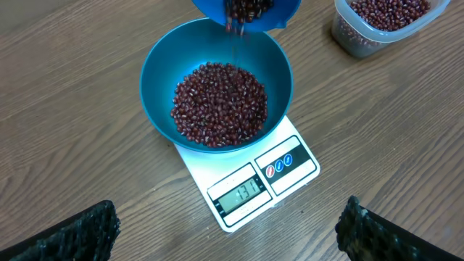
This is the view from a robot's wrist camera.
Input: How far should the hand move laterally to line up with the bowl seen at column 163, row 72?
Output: The off-center distance of the bowl seen at column 163, row 72 from the gripper centerline is 87 millimetres to the left.
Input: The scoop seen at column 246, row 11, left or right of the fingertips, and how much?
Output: The sideways correction needed to align the end effector with the scoop seen at column 246, row 11 is 13 millimetres to the right.
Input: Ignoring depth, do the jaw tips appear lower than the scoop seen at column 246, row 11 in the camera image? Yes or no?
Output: Yes.
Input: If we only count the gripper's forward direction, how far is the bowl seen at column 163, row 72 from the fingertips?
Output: Projected onto the approach axis, the distance from the fingertips to the bowl seen at column 163, row 72 comes to 228 millimetres.
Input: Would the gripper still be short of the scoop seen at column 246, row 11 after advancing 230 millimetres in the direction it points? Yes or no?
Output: no
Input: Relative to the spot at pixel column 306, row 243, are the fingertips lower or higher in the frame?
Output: In the frame, the fingertips appear higher than the spot at pixel column 306, row 243.
